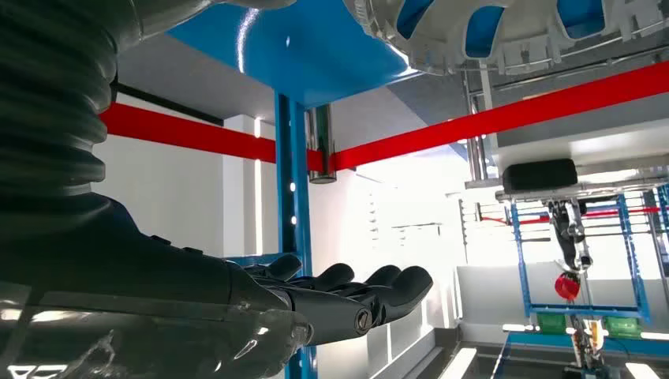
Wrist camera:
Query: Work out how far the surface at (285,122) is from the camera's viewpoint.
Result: The distance from the camera to the surface at (285,122) is 68.6 cm.
